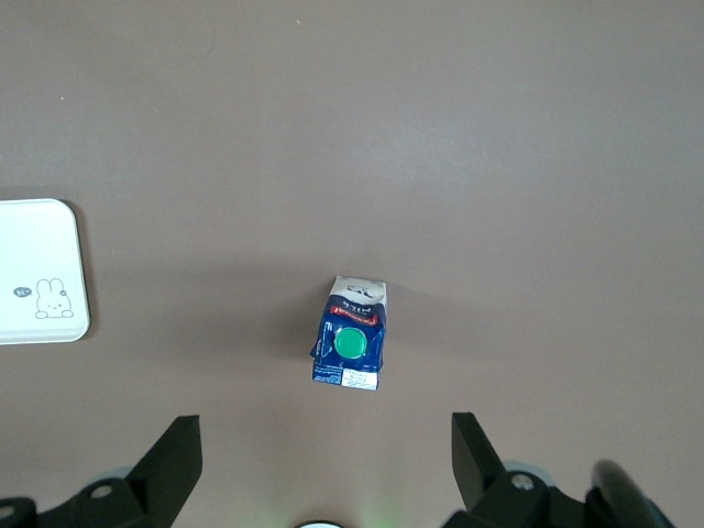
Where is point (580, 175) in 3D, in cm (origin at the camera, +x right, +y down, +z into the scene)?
(32.8, -13.1, 61.4)

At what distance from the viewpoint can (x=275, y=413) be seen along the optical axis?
68.1 cm

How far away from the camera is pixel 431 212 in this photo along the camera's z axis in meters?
0.628

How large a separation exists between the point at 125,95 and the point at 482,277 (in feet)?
1.929

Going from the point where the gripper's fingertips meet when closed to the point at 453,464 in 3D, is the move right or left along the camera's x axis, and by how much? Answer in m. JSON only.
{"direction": "right", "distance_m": 0.047}

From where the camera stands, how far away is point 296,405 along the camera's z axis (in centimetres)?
67.8

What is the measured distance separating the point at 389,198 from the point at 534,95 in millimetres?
249

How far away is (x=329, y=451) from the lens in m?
0.690

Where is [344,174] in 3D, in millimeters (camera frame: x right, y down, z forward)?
(-14, -133, 622)

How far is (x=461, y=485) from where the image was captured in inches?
5.32

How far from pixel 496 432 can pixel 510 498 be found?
647 mm

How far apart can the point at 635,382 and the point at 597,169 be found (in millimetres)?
336

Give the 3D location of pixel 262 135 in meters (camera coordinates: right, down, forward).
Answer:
(-0.134, -0.189, 0.616)

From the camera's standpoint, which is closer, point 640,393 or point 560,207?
point 560,207

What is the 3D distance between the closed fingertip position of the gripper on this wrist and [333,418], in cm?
54.9

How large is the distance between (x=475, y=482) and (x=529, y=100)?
1.978 ft

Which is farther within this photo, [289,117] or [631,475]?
[631,475]

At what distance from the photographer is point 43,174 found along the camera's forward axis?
24.84 inches

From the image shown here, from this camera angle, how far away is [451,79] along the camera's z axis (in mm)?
598

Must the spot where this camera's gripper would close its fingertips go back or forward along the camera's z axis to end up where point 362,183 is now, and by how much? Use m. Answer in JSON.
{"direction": "forward", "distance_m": 0.459}

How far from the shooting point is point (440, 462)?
2.258 ft

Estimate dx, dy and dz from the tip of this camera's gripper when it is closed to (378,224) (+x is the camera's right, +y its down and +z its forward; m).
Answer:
(0.047, -0.120, 0.468)

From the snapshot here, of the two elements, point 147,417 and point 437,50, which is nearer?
point 437,50

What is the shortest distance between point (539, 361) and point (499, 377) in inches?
2.60

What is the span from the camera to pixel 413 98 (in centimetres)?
60.3
